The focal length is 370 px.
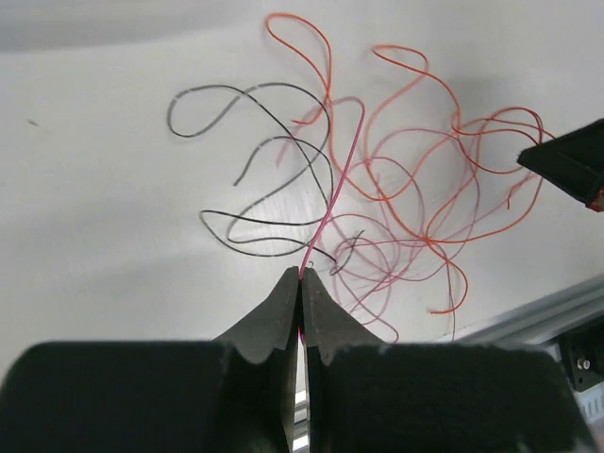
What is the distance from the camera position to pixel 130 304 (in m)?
0.296

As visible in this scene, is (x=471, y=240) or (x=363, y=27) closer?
(x=363, y=27)

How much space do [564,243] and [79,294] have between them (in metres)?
0.508

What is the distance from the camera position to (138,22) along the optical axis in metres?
0.300

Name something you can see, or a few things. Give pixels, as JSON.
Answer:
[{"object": "pink strand", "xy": [339, 185]}]

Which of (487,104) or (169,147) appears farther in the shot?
(487,104)

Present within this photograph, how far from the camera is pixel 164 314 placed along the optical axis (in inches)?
11.93

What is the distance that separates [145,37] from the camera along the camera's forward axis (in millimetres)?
302

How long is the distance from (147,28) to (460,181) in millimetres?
328

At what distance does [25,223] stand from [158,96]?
0.462 ft

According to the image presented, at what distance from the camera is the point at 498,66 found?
0.409m

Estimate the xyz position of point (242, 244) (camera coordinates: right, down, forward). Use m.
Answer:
(-0.054, 0.011, 0.322)

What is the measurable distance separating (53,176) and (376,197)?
27.5 cm

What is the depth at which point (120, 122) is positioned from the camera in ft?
0.968

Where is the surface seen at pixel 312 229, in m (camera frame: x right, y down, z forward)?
(0.008, -0.002, 0.342)

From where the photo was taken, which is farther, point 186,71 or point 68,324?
point 186,71

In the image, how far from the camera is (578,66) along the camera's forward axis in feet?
1.458

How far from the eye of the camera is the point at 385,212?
0.364 meters
